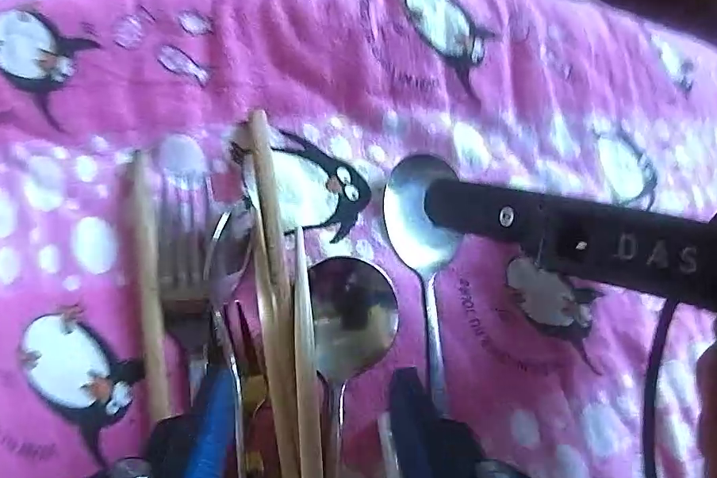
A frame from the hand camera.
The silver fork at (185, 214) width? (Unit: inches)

Approximately 0.7 in.

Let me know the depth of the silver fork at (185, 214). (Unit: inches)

7.4 in from the camera.

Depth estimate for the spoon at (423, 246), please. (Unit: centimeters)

About 19.8 cm from the camera.

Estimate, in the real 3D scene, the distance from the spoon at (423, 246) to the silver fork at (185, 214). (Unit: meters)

My estimate is 0.097 m.

